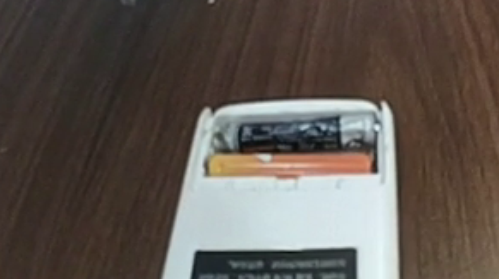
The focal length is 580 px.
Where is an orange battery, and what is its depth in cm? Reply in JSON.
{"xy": [261, 165], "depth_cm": 14.7}
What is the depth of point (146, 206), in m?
0.16
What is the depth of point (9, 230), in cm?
16.5
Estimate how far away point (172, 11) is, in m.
0.23
